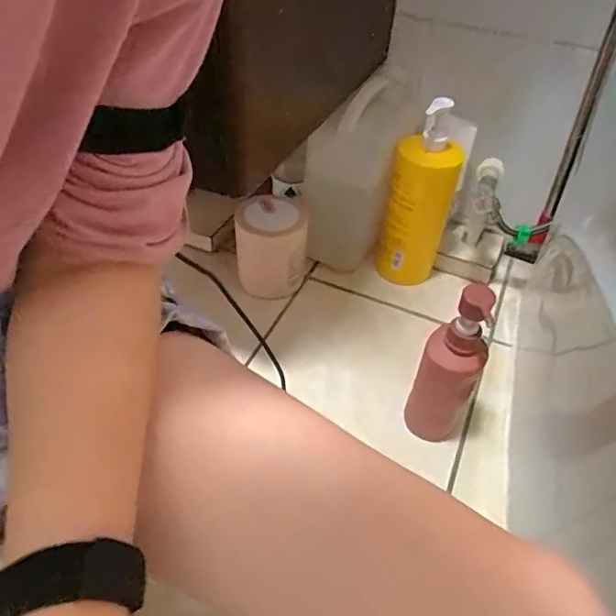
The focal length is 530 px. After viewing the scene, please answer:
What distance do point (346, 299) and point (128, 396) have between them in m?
0.643

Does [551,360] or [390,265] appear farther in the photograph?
[390,265]

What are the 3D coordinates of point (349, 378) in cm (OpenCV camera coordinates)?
(6.0, 10.1, 76.7)

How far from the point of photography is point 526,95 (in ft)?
2.742

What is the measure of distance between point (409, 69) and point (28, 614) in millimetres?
780

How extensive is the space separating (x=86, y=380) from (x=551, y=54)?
0.766 meters

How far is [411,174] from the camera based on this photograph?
780mm

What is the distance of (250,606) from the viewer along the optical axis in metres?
0.252

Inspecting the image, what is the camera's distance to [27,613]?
194 mm

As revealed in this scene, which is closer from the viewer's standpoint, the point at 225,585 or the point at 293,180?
the point at 225,585

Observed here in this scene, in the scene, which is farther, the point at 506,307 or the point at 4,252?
the point at 506,307

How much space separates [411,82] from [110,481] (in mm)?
716

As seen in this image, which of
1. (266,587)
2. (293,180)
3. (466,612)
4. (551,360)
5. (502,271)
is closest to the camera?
(466,612)

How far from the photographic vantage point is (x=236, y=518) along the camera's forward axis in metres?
0.254

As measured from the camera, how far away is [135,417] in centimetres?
26.1

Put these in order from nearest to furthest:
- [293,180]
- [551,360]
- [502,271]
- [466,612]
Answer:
1. [466,612]
2. [551,360]
3. [293,180]
4. [502,271]

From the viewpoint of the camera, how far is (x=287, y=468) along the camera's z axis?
0.838 ft

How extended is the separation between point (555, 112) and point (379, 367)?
0.483 meters

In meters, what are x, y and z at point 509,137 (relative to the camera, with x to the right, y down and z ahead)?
(0.340, -0.289, 0.901)

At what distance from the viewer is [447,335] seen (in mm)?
581

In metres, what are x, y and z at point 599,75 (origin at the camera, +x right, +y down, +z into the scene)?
(0.361, -0.287, 0.660)

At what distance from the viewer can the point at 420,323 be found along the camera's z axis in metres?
0.789

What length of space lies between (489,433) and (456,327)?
0.220 metres
